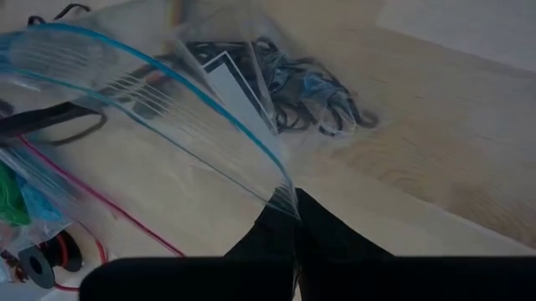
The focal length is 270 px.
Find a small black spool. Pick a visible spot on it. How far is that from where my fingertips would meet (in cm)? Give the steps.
Where the fingertips would meet: at (295, 200), depth ≈ 11.0 cm
Small black spool: at (56, 253), depth ≈ 33.5 cm
Forward = object depth - fingertip depth = 33.5 - 11.0 = 22.5 cm
Right of the fingertips ≈ -27.6 cm
Down from the fingertips ≈ 10.7 cm
Total distance = √(forward² + right² + down²) = √(22.5² + (-27.6)² + 10.7²) = 37.2 cm
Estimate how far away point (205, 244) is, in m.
0.258
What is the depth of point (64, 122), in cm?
28.6
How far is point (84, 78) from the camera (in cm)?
25.4
